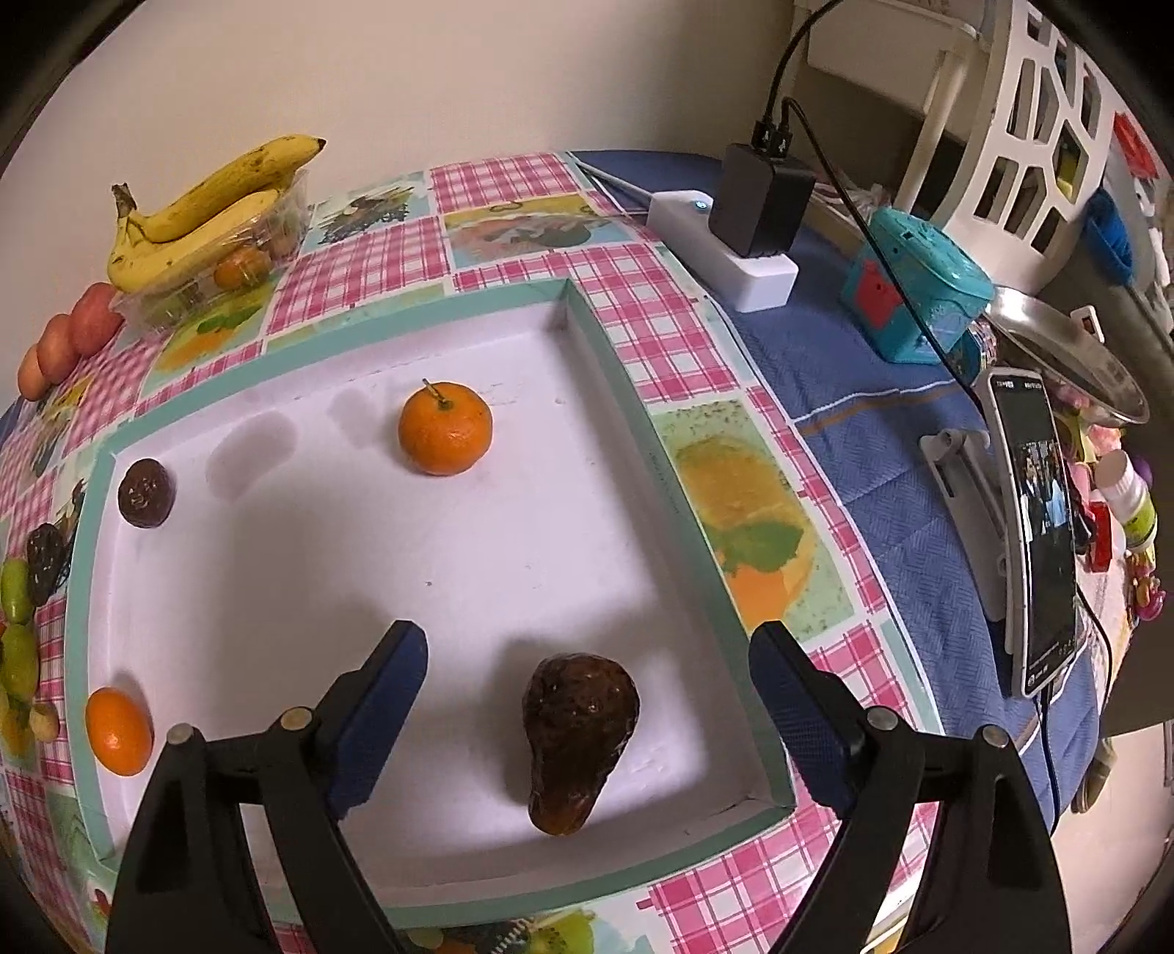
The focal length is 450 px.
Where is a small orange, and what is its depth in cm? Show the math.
Pixel: (446, 422)
Edges: (414, 463), (475, 393)
Size in pixels = √((475 − 414)² + (463 − 393)²) = 93 px
Real size ≈ 3.3 cm
Depth = focal length × real size ÷ size in pixels = 450 × 3.3 ÷ 93 = 16.0 cm
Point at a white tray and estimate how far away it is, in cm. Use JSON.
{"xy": [299, 538], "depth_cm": 15.0}
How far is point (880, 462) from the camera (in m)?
0.18
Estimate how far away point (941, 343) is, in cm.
20.6
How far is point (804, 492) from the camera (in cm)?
17.4
